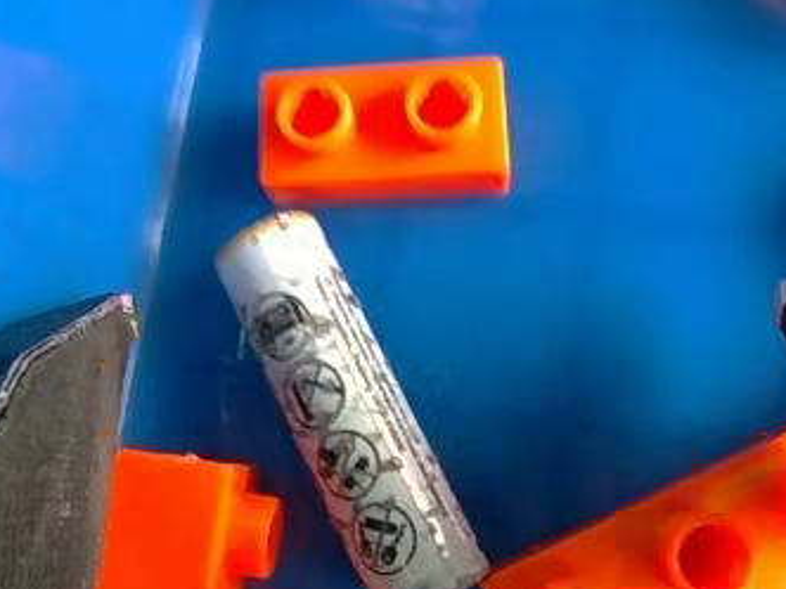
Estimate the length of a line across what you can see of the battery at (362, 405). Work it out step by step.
Real size ≈ 1.4 cm
Endpoints: (295, 439), (401, 387)
Size in pixels = √((401 - 295)² + (439 - 387)²) = 118 px
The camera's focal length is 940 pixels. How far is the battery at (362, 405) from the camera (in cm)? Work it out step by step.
Distance from the camera = focal length × real size / size in pixels = 940 × 1.4 / 118 = 11.2 cm
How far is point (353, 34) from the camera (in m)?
0.135
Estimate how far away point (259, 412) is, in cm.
12.2
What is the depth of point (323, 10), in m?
0.136
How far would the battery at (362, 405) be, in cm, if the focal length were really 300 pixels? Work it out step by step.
Distance from the camera = focal length × real size / size in pixels = 300 × 1.4 / 118 = 3.6 cm
